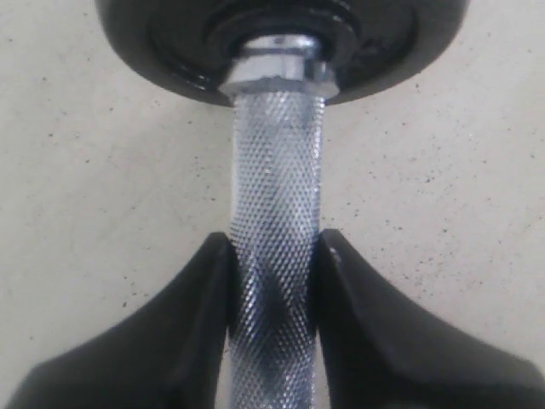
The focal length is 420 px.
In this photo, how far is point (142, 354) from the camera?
0.064 metres

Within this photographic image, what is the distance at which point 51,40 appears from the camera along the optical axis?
146 mm

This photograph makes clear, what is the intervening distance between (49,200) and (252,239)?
8.5 centimetres

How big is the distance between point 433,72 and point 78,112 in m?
0.125

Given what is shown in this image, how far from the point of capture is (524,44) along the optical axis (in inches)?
5.92

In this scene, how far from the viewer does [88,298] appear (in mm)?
148

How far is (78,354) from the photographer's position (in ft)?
0.208

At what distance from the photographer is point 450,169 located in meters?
0.151

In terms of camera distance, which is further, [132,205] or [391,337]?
[132,205]

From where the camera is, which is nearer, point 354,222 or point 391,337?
point 391,337

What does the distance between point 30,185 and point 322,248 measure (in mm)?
106

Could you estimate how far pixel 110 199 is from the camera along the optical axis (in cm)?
14.7

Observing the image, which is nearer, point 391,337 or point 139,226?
point 391,337

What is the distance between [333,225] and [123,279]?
77 millimetres

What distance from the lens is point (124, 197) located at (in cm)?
14.7

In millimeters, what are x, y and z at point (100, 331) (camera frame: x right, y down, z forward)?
(-60, 51, 149)

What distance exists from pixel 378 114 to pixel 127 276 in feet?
0.346

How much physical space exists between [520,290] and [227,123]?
0.403 feet

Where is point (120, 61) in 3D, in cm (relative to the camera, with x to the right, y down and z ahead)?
(-5.2, -4.3, 14.6)

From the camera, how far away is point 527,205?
0.154m

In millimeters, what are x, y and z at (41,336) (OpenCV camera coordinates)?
(-80, 53, 148)
